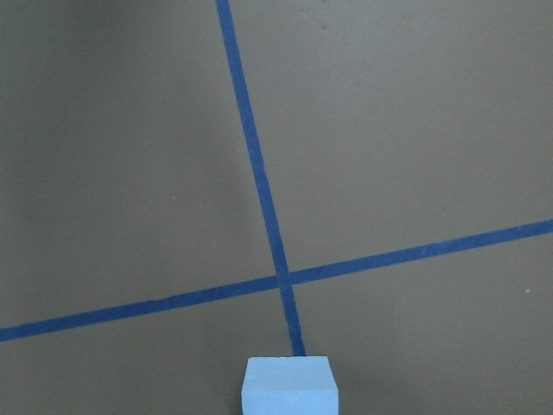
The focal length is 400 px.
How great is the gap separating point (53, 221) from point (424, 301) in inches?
11.48

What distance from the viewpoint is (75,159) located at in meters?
0.308

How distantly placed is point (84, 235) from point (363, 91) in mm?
242

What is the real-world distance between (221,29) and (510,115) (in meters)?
0.233

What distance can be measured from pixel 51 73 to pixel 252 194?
0.183 meters

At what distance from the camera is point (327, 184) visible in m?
0.306

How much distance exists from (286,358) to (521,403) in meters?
0.183

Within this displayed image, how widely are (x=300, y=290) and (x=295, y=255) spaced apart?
0.089 feet

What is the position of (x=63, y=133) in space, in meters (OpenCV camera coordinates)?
(-0.165, -0.056, 0.309)

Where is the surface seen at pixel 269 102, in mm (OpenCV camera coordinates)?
(-6, -80, 308)

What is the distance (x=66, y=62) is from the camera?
1.017 ft

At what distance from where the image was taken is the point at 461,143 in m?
0.306

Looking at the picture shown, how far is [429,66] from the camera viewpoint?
0.308 m

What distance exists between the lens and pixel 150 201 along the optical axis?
307 mm

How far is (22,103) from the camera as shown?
12.19 inches

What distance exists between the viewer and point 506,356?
30.2 centimetres

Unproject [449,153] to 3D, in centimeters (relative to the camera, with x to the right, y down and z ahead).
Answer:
(13.3, -4.0, 30.6)

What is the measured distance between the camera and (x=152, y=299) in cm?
30.5
